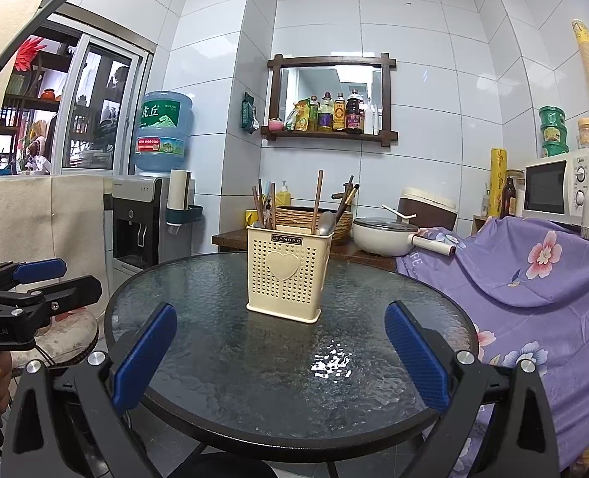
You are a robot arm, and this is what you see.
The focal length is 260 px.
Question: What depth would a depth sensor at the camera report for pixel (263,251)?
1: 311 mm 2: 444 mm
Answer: 2

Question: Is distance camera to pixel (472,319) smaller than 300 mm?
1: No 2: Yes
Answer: 1

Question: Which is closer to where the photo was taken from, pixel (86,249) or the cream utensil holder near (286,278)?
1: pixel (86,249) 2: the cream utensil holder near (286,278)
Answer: 2

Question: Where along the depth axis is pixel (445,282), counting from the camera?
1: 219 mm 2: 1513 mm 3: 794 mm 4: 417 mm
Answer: 3

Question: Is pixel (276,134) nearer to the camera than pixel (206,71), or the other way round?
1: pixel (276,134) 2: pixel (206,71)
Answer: 2

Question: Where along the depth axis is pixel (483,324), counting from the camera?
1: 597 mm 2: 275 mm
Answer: 1

